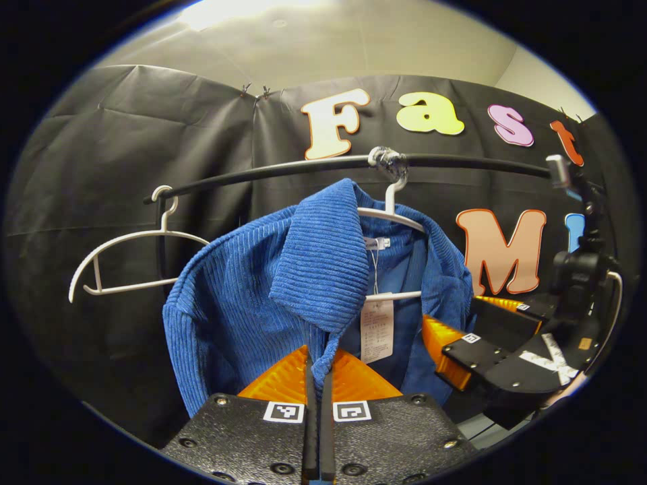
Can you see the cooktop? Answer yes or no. no
Depth to the black metal rail near column 293, row 168, please. approximately 22 centimeters
